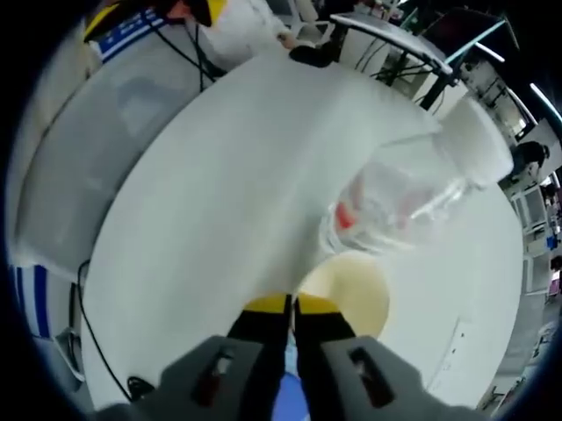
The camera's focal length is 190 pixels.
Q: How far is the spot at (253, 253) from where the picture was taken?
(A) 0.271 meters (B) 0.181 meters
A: B
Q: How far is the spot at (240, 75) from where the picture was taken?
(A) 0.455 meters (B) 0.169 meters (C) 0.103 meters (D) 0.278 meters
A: D
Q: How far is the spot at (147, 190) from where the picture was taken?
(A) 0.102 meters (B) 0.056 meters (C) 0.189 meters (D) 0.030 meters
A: C
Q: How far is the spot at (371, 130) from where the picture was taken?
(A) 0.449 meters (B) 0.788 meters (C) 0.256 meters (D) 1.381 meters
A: C
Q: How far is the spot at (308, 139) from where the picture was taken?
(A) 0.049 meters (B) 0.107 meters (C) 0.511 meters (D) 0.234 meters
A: D
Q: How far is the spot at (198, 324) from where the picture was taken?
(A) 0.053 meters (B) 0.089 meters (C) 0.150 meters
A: C
